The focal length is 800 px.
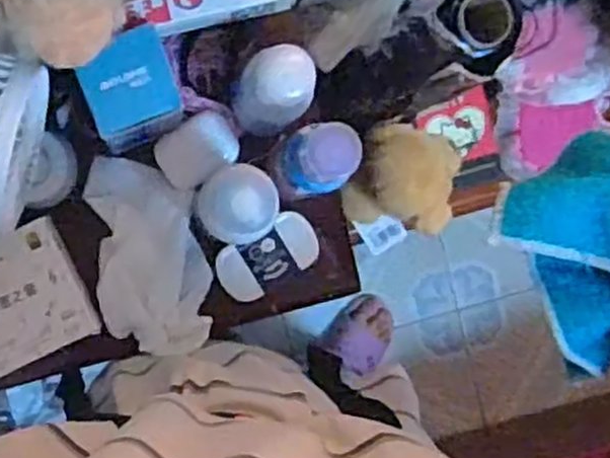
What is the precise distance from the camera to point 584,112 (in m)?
0.81

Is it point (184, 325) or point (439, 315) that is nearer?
point (184, 325)

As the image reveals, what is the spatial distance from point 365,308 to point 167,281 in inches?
33.69

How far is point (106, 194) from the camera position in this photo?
59.2 cm

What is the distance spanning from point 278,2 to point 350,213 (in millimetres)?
279

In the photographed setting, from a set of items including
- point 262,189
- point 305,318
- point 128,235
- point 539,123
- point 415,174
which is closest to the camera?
point 262,189

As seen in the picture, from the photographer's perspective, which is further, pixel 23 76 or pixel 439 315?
pixel 439 315

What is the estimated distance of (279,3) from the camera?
556 millimetres

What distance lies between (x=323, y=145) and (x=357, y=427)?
16.7 centimetres

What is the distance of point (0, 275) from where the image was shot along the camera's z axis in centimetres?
54.2

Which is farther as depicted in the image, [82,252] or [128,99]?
[82,252]

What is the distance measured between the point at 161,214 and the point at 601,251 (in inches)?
12.67

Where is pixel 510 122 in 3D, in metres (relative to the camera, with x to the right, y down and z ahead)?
(0.202, -0.104, 0.831)

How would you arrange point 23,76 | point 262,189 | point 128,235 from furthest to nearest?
1. point 128,235
2. point 262,189
3. point 23,76

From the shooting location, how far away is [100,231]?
591mm

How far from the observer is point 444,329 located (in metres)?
1.42

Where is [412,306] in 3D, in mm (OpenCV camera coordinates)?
(188, 138, 1417)

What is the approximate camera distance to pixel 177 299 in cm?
59.3

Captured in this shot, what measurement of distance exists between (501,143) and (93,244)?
0.44 metres

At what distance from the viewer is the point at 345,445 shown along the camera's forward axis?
38.2 cm

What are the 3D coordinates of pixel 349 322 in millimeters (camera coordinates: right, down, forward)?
(76, 165, 1397)

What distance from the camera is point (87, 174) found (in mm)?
598

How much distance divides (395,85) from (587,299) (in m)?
0.31
